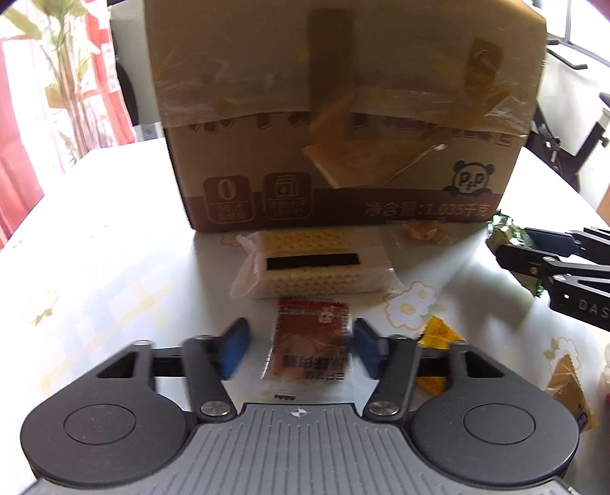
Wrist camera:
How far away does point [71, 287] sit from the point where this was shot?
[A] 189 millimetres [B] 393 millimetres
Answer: A
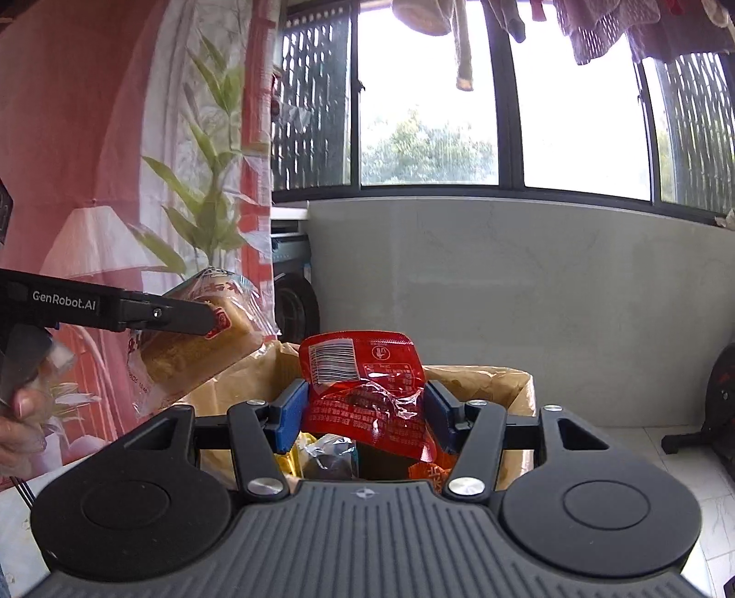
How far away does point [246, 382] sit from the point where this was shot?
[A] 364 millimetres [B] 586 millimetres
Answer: A
